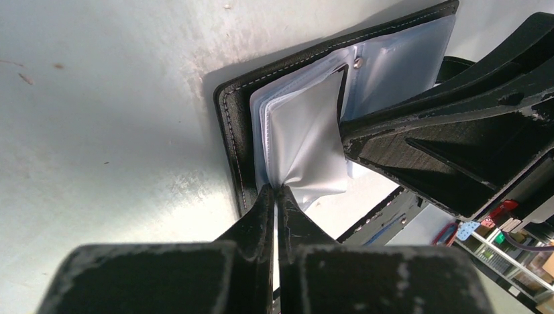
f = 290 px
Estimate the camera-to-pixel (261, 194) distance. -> 127 mm
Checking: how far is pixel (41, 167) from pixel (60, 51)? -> 37 mm
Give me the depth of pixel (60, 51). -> 76 mm
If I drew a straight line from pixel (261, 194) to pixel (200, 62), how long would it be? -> 59 mm
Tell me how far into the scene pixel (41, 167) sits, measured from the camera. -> 89 mm
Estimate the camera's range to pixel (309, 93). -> 129 mm
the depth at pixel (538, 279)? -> 3008 mm
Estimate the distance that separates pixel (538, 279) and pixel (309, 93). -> 4203 mm
